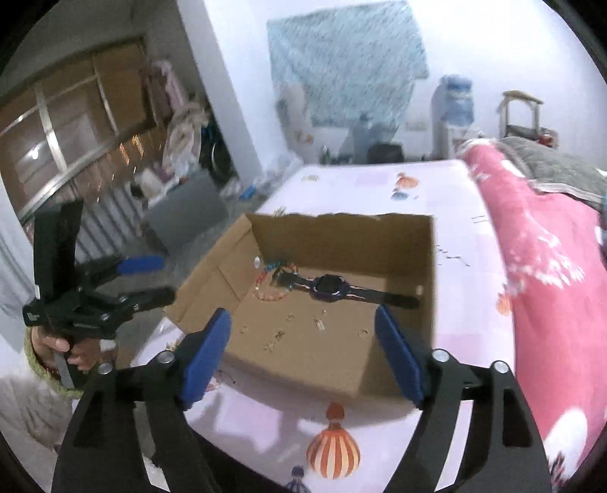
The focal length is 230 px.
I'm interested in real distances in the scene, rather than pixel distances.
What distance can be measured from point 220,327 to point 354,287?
0.879ft

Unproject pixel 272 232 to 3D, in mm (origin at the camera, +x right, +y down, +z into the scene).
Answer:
(-47, -31, 387)

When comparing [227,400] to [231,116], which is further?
[231,116]

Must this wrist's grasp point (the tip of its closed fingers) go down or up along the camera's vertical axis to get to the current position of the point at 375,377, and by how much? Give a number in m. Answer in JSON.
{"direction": "down", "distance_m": 0.112}

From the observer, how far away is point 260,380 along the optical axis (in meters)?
0.273

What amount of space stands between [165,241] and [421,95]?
87.81 inches

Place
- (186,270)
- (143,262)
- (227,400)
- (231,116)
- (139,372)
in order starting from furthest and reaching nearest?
(231,116)
(186,270)
(227,400)
(143,262)
(139,372)

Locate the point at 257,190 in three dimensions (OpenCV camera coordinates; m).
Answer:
(-0.357, -0.497, 1.867)

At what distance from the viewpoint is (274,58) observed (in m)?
1.541

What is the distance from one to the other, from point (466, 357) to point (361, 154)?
194.2 centimetres

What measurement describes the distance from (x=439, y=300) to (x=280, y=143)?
2007 millimetres

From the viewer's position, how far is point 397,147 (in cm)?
149.8

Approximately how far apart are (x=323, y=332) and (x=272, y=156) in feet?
6.072

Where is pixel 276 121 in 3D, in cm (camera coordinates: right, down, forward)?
(-22.1, -116.5, 186.0)

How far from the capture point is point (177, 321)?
27.1cm

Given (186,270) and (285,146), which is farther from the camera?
(285,146)

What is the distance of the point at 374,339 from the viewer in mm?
276

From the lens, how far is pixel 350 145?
6.266 ft

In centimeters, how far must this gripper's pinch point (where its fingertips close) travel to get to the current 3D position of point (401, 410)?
13.9

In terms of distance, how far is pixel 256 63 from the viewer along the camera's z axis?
4.809 feet

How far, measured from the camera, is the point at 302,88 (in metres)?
1.611

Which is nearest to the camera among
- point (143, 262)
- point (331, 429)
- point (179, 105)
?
point (331, 429)

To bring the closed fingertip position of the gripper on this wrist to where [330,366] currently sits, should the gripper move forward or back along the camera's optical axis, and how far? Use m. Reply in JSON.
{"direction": "forward", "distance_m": 0.135}

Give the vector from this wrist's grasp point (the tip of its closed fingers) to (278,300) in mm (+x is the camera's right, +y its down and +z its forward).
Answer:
(-38, 43, 241)

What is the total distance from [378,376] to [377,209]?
0.362 m

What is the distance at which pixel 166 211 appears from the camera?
1367mm

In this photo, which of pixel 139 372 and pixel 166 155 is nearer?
pixel 139 372
